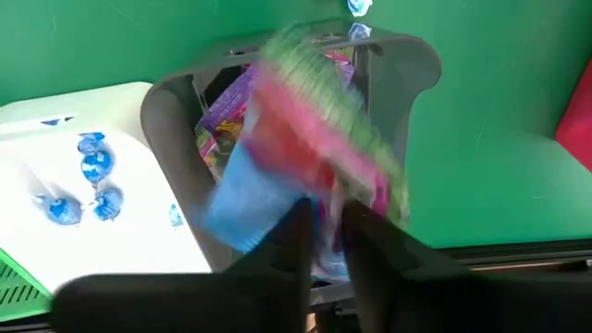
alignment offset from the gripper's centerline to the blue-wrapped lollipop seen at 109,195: 159 millimetres to the left; 50 millimetres down.
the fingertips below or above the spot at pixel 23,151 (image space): Below.
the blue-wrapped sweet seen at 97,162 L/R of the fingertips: Left.
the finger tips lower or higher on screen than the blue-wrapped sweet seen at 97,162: Lower.
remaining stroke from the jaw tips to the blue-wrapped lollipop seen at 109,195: 119 millimetres.
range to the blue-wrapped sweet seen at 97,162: 210 millimetres.
